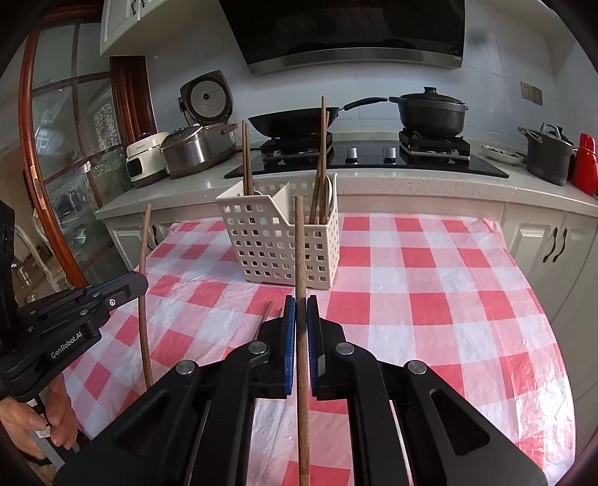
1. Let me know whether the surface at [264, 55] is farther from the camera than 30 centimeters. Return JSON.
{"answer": true}
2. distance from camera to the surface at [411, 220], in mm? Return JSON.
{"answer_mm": 460}
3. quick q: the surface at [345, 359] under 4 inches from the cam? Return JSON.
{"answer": true}
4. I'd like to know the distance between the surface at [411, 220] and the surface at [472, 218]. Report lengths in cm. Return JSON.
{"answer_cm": 17.1}
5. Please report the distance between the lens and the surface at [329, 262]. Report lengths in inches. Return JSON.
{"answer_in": 11.6}
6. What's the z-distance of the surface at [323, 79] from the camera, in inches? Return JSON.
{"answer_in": 31.9}
